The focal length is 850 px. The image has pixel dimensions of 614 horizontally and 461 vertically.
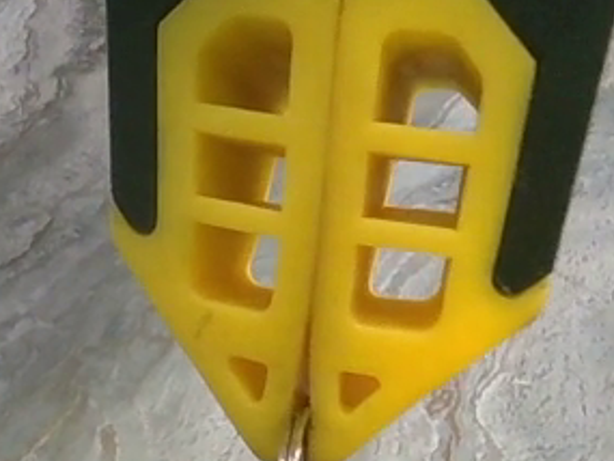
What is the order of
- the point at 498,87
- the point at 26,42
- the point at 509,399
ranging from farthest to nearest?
1. the point at 26,42
2. the point at 509,399
3. the point at 498,87

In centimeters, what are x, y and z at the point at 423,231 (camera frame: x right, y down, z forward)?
(1.2, 0.0, 9.3)

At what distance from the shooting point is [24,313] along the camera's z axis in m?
0.343

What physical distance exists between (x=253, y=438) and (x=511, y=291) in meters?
0.037

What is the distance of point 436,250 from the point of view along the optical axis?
0.307ft

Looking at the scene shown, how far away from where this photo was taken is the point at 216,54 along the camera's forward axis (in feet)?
0.309

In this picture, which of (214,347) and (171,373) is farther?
(171,373)

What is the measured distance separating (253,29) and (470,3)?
0.076 ft

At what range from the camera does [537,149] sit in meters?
0.088

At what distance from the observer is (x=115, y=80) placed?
0.094 m

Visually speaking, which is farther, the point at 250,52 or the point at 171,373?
the point at 171,373

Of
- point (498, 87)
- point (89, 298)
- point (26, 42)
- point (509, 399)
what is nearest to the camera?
point (498, 87)

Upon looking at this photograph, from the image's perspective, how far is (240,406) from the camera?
105 mm

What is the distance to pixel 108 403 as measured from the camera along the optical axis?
31.0cm

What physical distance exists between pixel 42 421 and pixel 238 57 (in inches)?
9.59

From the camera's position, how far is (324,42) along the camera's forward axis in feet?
0.289

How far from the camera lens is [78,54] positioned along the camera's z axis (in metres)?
0.482

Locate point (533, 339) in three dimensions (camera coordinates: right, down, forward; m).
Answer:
(0.083, 0.040, 0.324)

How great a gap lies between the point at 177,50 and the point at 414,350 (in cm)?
4.3

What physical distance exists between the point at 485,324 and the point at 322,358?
0.063ft

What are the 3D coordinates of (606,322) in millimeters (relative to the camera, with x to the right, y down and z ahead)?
(111, 34, 328)

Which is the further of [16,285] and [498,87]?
[16,285]

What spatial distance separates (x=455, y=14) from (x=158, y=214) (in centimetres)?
4.0
